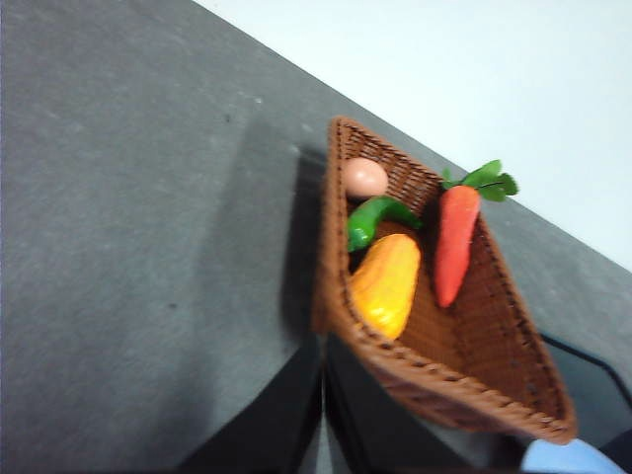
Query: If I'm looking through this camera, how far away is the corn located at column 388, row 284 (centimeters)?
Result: 29.4 centimeters
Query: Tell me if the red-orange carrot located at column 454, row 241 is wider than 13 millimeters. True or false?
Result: true
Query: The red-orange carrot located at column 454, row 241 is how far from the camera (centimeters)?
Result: 43.1 centimeters
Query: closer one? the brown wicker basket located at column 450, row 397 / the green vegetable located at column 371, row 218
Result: the brown wicker basket
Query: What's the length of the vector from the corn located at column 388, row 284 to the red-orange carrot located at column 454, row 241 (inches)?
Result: 6.4 inches
